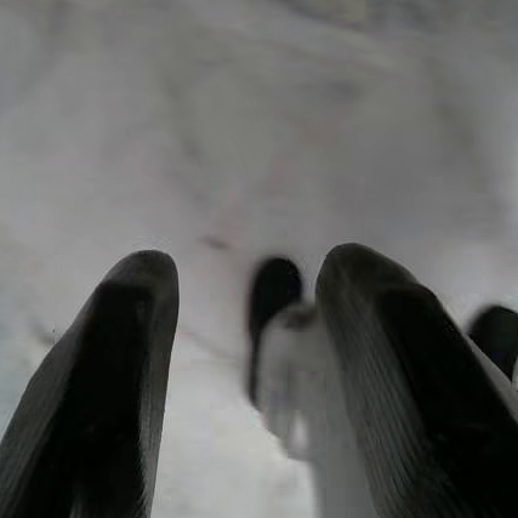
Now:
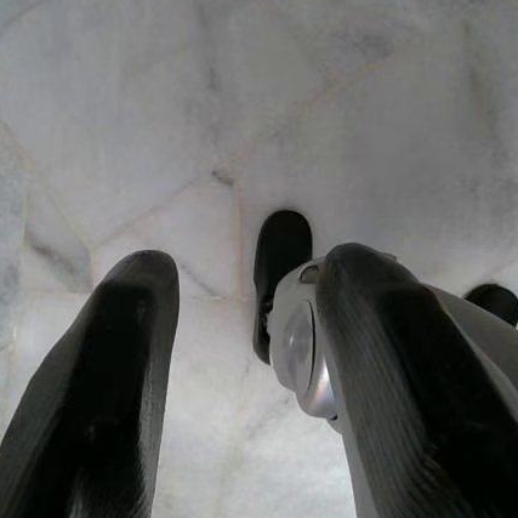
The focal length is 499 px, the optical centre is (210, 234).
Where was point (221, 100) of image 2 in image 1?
[202, 167]
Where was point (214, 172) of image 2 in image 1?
[204, 238]
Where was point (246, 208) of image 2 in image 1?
[243, 268]
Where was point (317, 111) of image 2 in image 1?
[297, 163]
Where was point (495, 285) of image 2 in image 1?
[497, 306]
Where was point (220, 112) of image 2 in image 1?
[202, 179]
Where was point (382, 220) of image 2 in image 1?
hidden
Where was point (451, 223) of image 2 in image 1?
[446, 252]
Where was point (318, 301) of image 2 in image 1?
on the gripper
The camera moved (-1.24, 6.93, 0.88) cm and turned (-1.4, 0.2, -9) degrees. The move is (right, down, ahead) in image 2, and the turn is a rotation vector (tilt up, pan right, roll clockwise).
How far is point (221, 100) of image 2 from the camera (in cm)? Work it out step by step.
Same point in image 1: (202, 167)
Lens distortion: small
With the camera's turn undone = (202, 167) rotated by (1.4, -0.2, 9) degrees = (212, 154)
Shift in y = 154 - 100 = 54 px
Pixels from centre = 154 - 234 = -80 px
Depth = (focal length × move down - pixels from centre × move ahead) / shift = (499 × 6.93 - (-80) × 0.88) / 54 = (3458.07 - (-70.4)) / 54 = 3528.47 / 54 = 65.3 cm
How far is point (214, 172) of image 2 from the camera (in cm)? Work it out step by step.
Same point in image 1: (204, 238)
Lens distortion: small
With the camera's turn undone = (204, 238) rotated by (1.4, -0.2, 9) degrees = (203, 225)
Shift in y = 225 - 172 = 53 px
Pixels from centre = 225 - 234 = -9 px
Depth = (focal length × move down - pixels from centre × move ahead) / shift = (499 × 6.93 - (-9) × 0.88) / 53 = (3458.07 - (-7.92)) / 53 = 3465.99 / 53 = 65.4 cm
